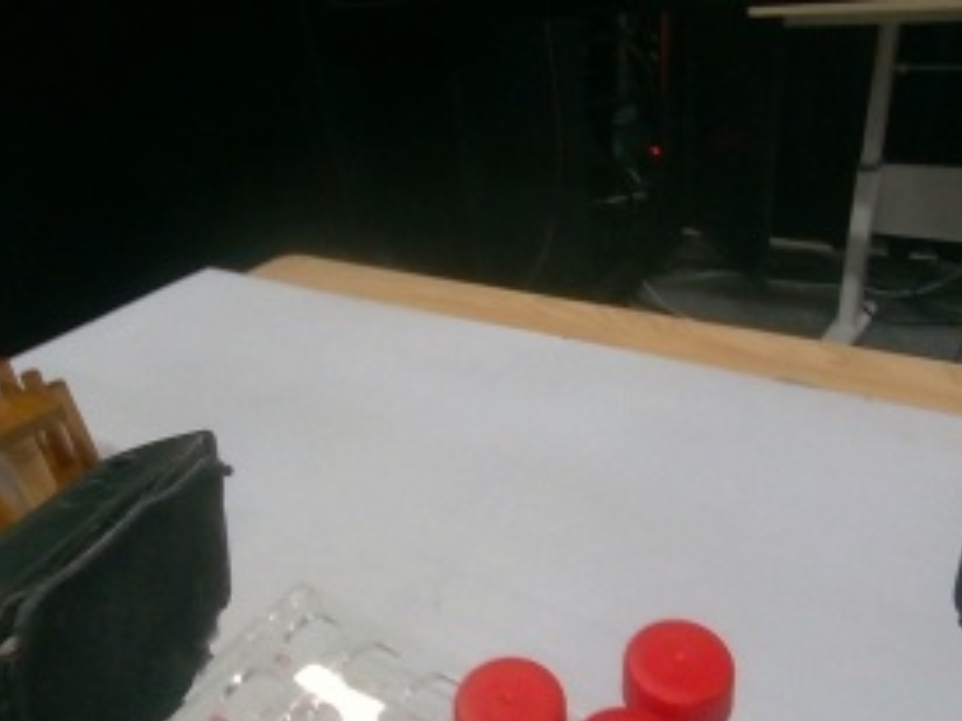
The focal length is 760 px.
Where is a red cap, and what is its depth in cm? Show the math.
Location: (676, 659)
Endpoints: (624, 680), (732, 680)
Size in the image = 732 - 624 = 108 px
True size: about 2.0 cm
Distance = focal length * true size / size in the image = 760 * 2.0 / 108 = 14.1 cm
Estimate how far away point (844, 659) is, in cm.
29.0
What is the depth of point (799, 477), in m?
0.383
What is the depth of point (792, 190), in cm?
207.0
